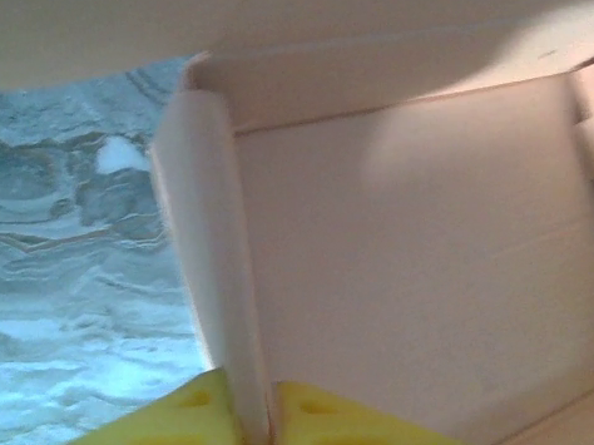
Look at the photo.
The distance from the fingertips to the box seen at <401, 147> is eight centimetres.
